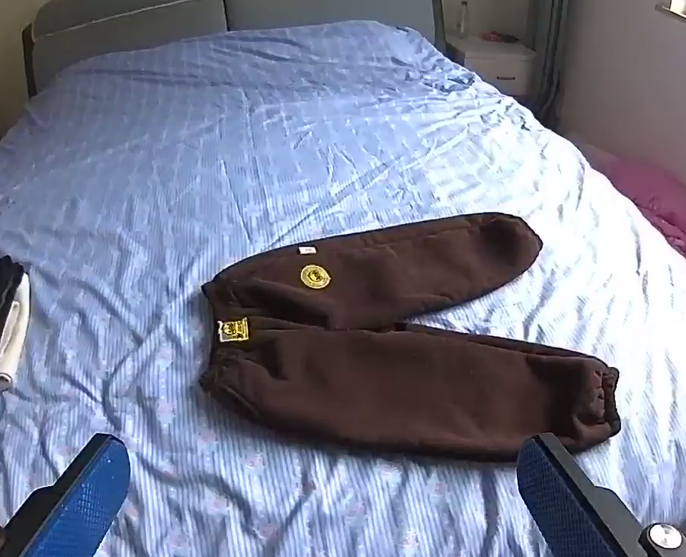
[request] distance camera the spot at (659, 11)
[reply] 1316 millimetres
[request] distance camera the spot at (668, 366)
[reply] 590 millimetres
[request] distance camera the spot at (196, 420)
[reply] 543 millimetres
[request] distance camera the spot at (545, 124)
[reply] 2193 millimetres
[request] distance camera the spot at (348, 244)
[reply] 740 millimetres
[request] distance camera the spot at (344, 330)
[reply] 610 millimetres
